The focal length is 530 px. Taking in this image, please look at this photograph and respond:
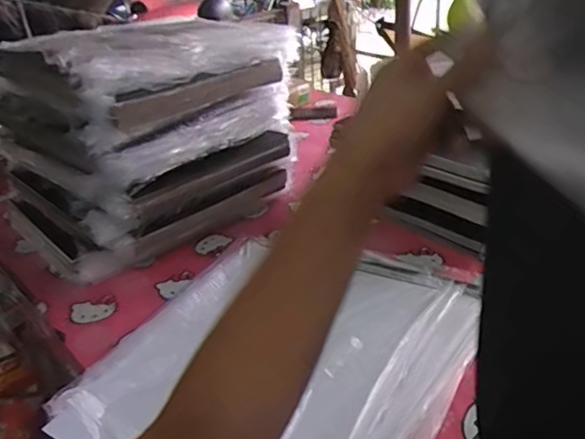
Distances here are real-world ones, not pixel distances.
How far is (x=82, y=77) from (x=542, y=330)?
0.820m

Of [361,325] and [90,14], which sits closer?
[361,325]

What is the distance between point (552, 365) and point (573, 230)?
0.120 metres

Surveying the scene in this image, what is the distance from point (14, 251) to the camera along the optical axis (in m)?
1.149

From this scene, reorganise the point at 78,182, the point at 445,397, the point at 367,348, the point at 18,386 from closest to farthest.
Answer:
the point at 445,397 → the point at 367,348 → the point at 78,182 → the point at 18,386

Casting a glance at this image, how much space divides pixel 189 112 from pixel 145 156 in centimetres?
12.7

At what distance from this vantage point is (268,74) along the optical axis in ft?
3.650

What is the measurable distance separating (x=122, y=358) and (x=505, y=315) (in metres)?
0.563

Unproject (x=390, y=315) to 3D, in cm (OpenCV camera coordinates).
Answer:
(15.2, 14.9, 82.6)

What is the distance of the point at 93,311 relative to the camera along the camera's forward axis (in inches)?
36.43

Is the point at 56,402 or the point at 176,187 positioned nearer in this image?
the point at 56,402

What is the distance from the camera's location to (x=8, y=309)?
1360 mm

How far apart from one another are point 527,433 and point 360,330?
1.189 feet

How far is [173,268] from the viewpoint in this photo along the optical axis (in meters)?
1.063

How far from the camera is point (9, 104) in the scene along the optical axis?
103.4cm

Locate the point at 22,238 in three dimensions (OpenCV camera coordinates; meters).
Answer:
(-0.606, 0.044, 1.201)

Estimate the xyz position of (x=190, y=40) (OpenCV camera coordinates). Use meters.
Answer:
(-0.199, -0.350, 1.042)

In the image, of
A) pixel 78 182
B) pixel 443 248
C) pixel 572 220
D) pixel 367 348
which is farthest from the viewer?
pixel 443 248

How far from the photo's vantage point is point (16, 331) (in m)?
1.366

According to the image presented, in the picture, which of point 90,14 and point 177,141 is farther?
point 90,14

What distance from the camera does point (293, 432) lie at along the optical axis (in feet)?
2.204

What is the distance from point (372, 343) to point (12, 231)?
0.880 m

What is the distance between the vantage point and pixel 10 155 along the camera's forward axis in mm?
1222
